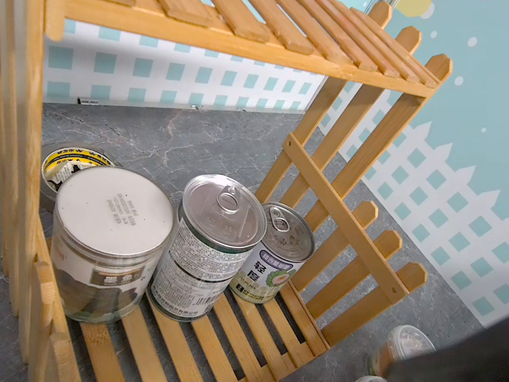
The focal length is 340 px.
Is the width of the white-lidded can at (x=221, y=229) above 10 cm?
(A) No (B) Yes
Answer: A
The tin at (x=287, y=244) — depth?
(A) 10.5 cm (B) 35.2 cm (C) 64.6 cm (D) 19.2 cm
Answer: B
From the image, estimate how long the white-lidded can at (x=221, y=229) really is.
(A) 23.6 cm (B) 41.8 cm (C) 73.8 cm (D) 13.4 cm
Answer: D
